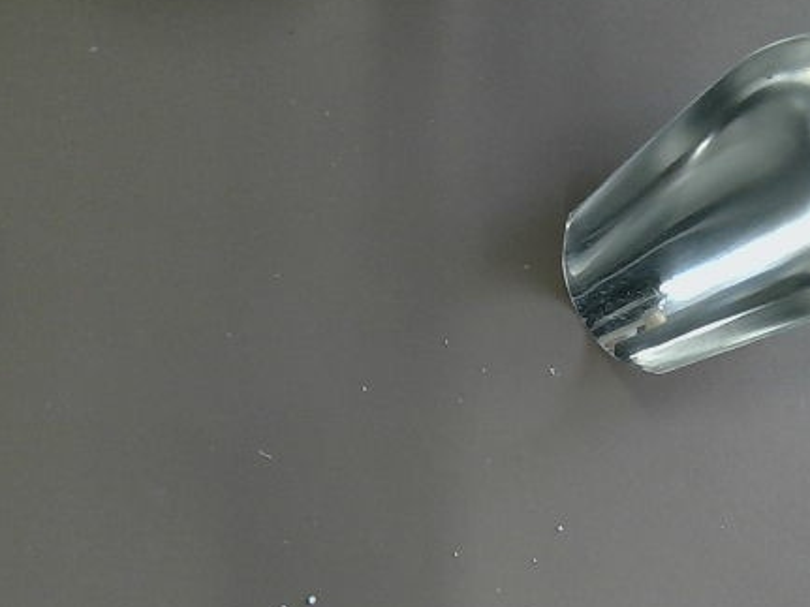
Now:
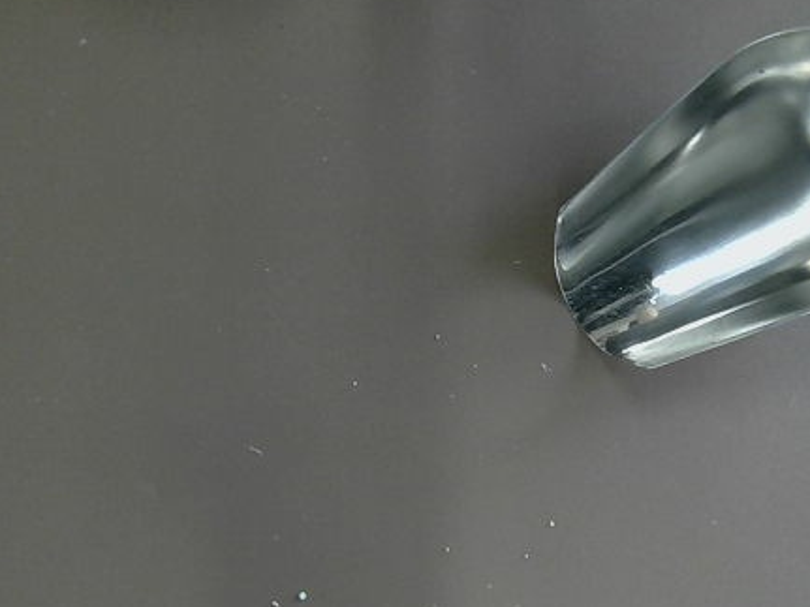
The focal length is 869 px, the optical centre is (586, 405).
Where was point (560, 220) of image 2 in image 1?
[569, 226]
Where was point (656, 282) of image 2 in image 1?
[664, 287]
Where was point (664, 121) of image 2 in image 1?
[673, 126]
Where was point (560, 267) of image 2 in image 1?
[569, 273]
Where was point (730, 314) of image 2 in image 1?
[738, 319]
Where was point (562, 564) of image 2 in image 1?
[571, 568]
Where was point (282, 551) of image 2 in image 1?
[292, 555]
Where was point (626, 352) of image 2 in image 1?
[635, 357]
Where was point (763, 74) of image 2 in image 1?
[772, 79]
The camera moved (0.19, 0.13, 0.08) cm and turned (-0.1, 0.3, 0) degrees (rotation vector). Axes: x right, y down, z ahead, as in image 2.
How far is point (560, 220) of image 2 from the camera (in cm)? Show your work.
Match in image 1: (569, 226)
Lens distortion: small
With the camera's turn undone = (569, 226) rotated by (0.1, -0.3, 0) degrees = (564, 224)
Disparity in x = 564 − 560 = 4 px, too small to triangulate
Depth by eye ≈ 32.7 cm
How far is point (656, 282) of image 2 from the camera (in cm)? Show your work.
Match in image 1: (664, 287)
Lens distortion: small
With the camera's turn undone = (664, 287) rotated by (0.1, -0.3, 0) degrees = (659, 286)
Disparity in y = 286 − 282 = 4 px, too small to triangulate
Depth by eye ≈ 33.2 cm
